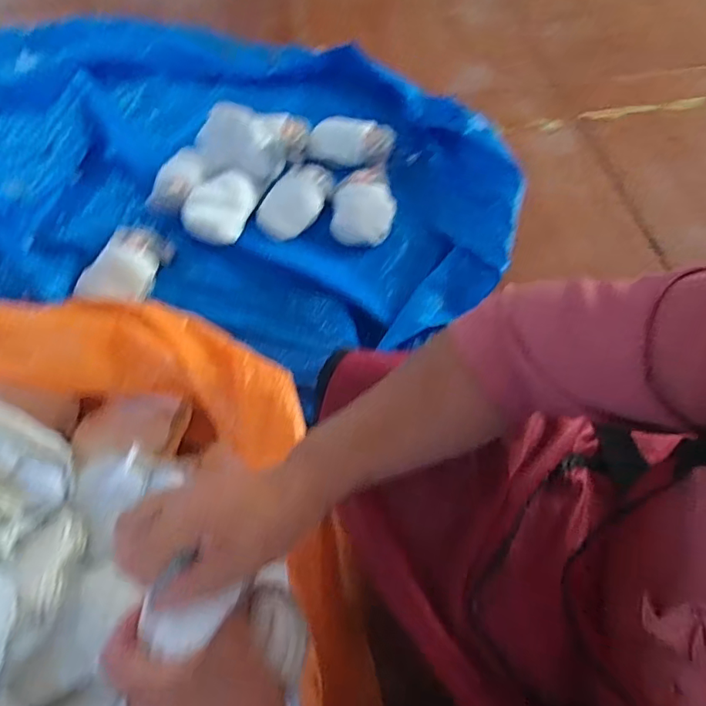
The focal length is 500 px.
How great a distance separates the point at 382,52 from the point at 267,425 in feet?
4.39

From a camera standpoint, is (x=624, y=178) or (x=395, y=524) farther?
(x=624, y=178)

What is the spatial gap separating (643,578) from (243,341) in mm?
735

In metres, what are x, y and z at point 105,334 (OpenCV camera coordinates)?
(-0.332, -0.025, 0.673)

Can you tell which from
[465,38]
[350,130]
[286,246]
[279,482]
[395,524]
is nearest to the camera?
[279,482]

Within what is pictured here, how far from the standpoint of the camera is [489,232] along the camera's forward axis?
94.1cm

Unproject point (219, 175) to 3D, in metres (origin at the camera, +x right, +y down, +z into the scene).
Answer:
(-0.268, -0.356, 1.006)

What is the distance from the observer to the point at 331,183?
1016 millimetres

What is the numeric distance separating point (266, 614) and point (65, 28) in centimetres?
154.8

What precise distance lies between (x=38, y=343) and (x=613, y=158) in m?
1.19

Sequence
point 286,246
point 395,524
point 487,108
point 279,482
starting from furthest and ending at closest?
1. point 487,108
2. point 286,246
3. point 395,524
4. point 279,482

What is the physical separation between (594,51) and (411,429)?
141.7 centimetres

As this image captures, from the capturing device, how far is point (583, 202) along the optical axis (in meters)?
1.06

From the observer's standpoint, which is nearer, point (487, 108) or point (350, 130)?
point (350, 130)

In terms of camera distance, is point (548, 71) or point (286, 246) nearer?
point (286, 246)

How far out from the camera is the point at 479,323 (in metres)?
0.37

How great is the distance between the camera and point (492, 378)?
1.189ft

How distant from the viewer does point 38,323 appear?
0.65 m

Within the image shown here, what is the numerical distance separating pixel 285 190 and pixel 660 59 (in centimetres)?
104.9

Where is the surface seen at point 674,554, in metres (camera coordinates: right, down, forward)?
(0.162, 0.102, 0.254)

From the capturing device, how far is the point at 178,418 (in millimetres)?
744

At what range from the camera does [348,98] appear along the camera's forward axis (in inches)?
46.54

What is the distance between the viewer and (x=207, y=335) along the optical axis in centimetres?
72.9
